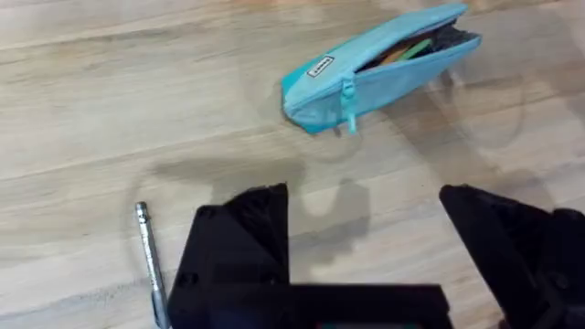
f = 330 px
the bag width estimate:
3 inches
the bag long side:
9 inches
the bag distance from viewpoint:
13 inches
